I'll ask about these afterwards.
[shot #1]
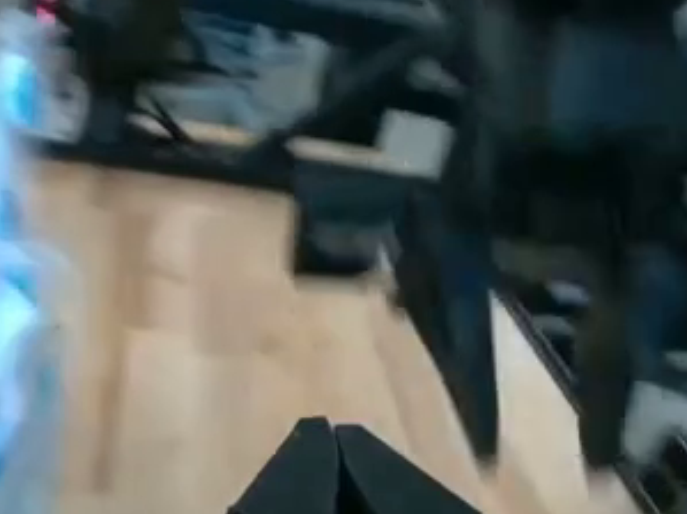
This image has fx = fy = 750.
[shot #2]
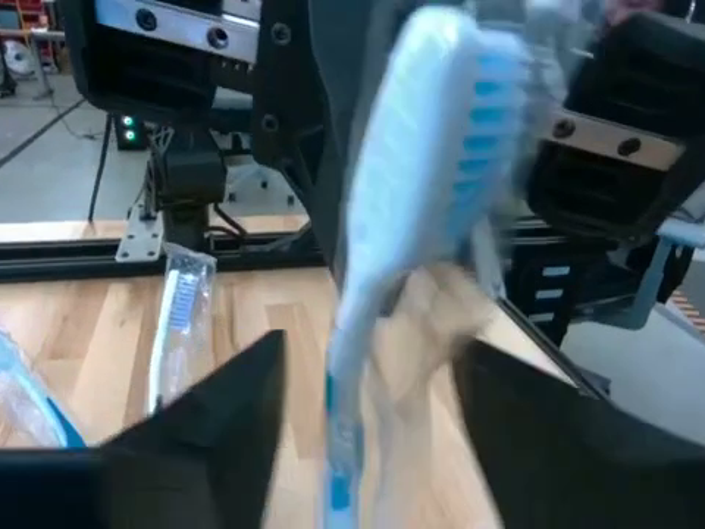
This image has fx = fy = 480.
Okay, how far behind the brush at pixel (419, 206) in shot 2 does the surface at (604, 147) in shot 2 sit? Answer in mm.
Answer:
59 millimetres
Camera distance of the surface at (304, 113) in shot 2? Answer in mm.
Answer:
134 millimetres
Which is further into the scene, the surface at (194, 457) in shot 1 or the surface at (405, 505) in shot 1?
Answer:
the surface at (194, 457) in shot 1
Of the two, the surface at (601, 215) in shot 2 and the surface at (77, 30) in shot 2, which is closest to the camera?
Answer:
the surface at (77, 30) in shot 2
